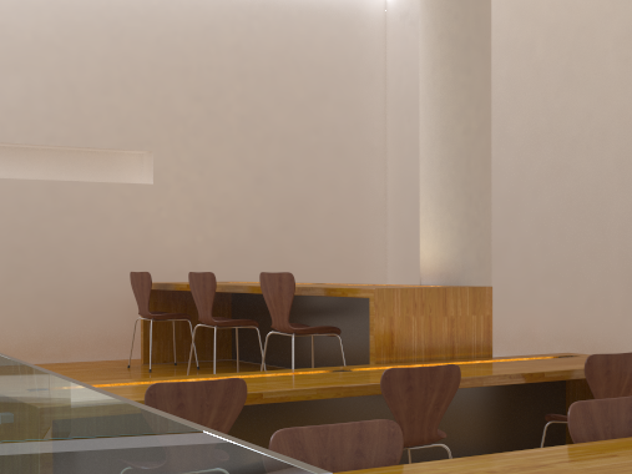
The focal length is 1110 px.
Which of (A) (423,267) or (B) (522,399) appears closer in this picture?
(B) (522,399)

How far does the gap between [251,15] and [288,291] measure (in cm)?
410

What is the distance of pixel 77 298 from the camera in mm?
8514

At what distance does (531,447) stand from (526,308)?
8.13 feet

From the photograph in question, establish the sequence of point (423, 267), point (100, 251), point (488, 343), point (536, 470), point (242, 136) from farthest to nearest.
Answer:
1. point (242, 136)
2. point (100, 251)
3. point (423, 267)
4. point (488, 343)
5. point (536, 470)

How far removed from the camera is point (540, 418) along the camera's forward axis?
5.99 meters

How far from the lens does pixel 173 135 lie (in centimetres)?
895

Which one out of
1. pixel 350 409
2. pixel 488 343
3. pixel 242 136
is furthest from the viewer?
pixel 242 136

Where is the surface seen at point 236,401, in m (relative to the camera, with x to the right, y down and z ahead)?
(-0.29, 0.59, 3.95)

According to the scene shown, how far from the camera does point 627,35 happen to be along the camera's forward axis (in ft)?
24.5

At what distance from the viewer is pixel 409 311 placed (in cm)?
563

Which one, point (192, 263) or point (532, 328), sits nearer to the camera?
point (532, 328)

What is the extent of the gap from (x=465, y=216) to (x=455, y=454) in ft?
4.71

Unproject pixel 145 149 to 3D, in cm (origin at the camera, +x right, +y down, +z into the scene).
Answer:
(-135, -69, 883)

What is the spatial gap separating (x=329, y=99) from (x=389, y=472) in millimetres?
7328

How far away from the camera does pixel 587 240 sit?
7.77 metres

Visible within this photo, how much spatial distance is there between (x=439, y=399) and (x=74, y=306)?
15.5 feet

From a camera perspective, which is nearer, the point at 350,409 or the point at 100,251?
the point at 350,409

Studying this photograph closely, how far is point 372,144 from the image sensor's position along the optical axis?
9906mm

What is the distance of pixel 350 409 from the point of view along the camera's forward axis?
537cm

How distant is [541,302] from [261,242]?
2.47m

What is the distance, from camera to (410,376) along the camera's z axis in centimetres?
432

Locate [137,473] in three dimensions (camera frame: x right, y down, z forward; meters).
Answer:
(-0.41, 0.55, 2.55)
